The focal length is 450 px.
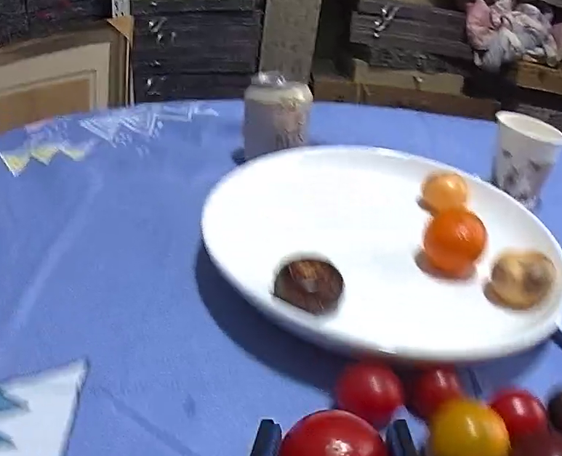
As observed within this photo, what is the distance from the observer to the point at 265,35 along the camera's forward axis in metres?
1.299

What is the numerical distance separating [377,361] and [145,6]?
4.436 ft

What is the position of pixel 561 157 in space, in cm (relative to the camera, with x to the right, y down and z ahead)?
(39.0, -12.0, 54.4)

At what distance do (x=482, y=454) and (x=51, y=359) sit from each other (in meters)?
0.234

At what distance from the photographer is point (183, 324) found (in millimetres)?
256

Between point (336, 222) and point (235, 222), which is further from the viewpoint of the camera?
point (336, 222)

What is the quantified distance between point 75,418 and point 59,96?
1.263 m

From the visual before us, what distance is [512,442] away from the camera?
0.162 meters

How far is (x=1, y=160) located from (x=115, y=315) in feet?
1.190

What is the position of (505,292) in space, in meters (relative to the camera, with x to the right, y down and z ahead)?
(0.142, 0.037, 0.257)

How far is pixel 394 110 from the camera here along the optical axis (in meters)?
0.610

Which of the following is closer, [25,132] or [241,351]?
[241,351]

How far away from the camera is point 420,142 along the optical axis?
1.708 ft

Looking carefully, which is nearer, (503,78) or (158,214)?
(158,214)

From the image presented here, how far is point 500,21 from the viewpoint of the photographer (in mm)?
1161

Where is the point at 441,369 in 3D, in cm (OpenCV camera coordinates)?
(7.8, 6.7, 19.8)

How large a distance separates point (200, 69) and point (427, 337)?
50.27 inches

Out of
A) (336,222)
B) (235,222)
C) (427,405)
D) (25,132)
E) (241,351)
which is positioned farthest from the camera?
(25,132)

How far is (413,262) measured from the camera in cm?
30.5

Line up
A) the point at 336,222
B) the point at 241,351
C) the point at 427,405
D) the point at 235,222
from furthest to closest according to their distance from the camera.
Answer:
1. the point at 336,222
2. the point at 235,222
3. the point at 241,351
4. the point at 427,405

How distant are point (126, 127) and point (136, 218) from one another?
0.774 ft

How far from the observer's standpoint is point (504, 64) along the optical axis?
1186 millimetres

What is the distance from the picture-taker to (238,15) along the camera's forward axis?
1.249m
